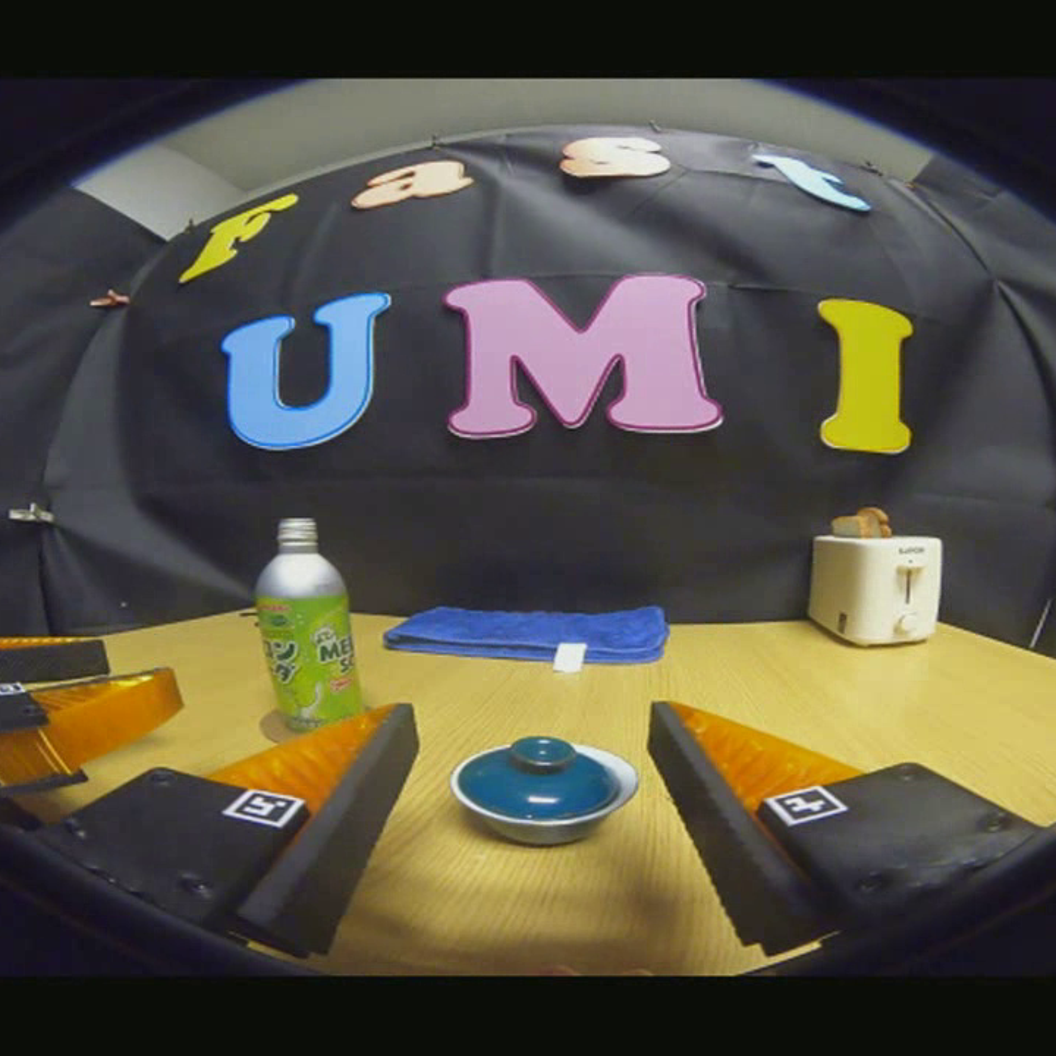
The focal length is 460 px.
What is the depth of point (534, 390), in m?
0.616
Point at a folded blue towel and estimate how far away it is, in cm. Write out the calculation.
Position in the image: (531, 632)
Opposite edges: (384, 641), (668, 639)
Span in the image = √((668 − 384)² + (641 − 639)²) = 284 px
Actual span ≈ 36.7 cm
Distance from the camera = focal length × actual span / span in the image = 460 × 36.7 / 284 = 59.4 cm
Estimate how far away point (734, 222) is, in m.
0.514
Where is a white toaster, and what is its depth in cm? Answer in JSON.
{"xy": [877, 587], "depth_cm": 44.3}
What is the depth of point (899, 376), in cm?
50.0
